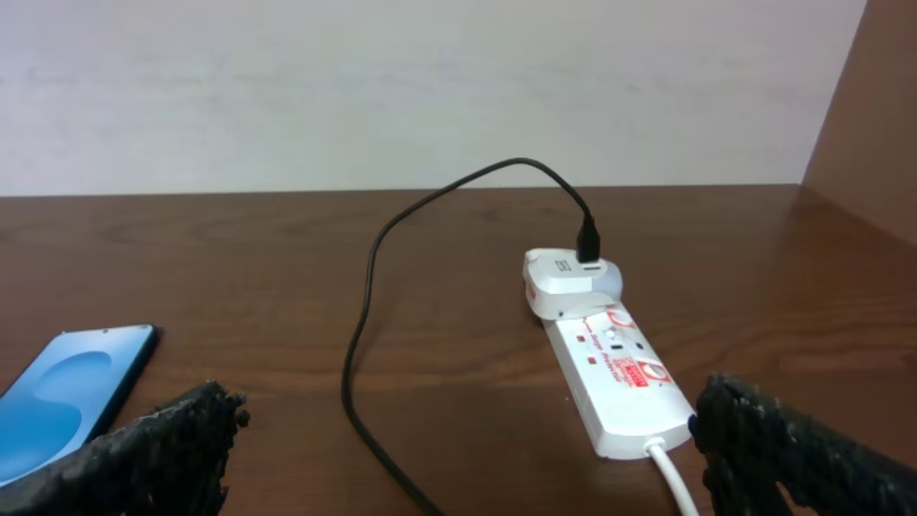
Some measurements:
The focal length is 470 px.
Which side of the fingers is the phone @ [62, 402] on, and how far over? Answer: Best guess: 9.8 in to the left.
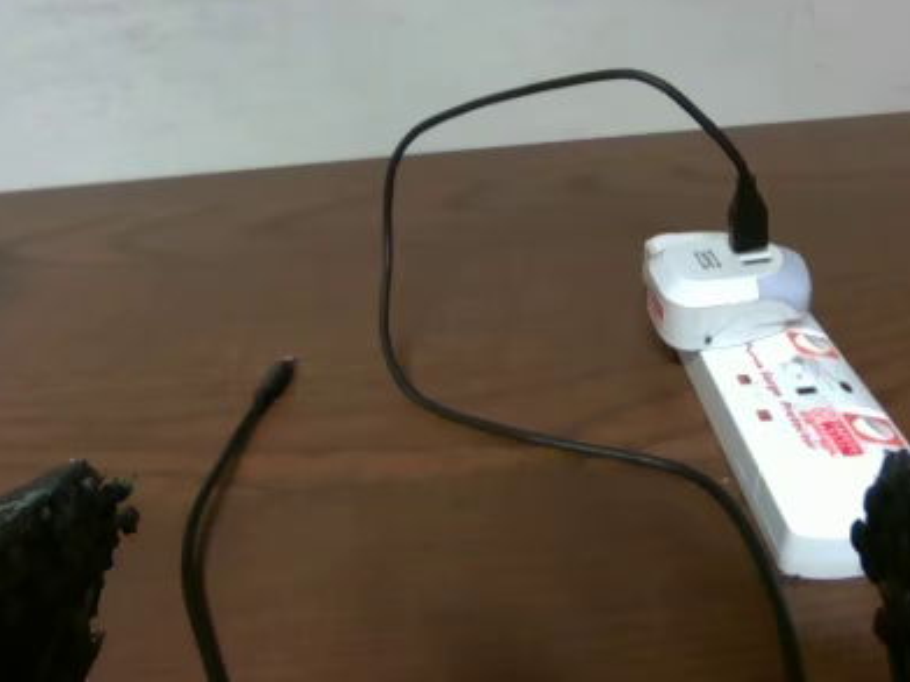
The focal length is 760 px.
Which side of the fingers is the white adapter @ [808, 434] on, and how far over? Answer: Best guess: 5.1 in to the right.
